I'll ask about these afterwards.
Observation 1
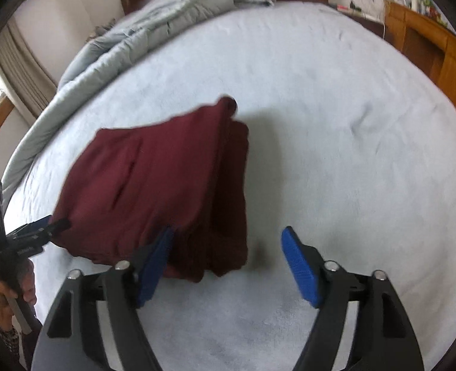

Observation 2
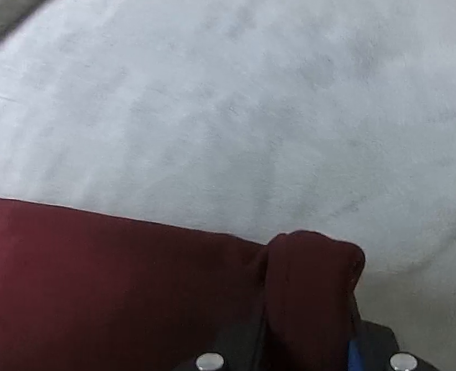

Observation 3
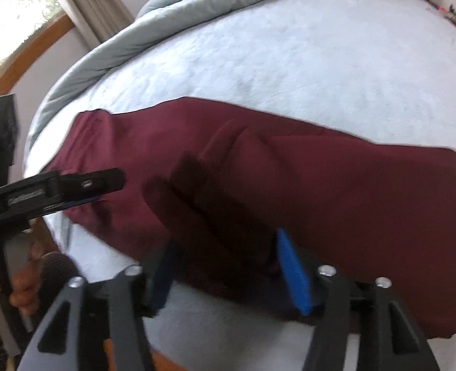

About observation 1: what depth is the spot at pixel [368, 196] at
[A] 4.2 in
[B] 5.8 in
B
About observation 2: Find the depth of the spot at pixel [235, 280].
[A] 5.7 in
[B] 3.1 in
A
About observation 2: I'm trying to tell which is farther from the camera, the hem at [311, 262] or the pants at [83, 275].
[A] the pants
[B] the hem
A
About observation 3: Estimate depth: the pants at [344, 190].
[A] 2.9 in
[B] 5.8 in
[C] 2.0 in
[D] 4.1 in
B
